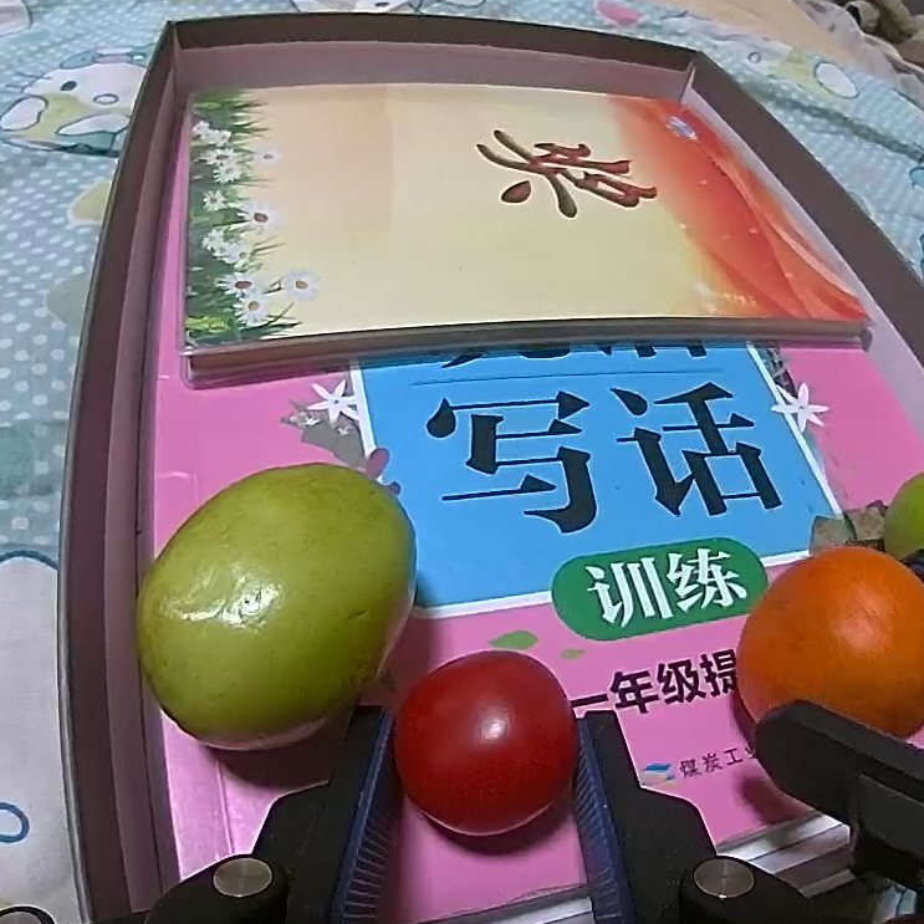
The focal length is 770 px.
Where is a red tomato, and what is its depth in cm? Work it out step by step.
Location: (486, 743)
Edges: (463, 655), (508, 834)
Size in pixels = sqrt((508 - 463)^2 + (834 - 655)^2) = 185 px
Physical size: about 2.8 cm
Depth = focal length * physical size / size in pixels = 770 * 2.8 / 185 = 11.7 cm
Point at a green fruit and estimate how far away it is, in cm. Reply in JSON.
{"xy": [275, 608], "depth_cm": 10.3}
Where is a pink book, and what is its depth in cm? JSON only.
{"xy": [632, 480], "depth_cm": 17.4}
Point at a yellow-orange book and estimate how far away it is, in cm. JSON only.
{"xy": [508, 218], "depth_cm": 20.7}
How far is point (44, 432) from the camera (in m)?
0.150
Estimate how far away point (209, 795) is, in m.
0.118
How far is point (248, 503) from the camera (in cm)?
11.2
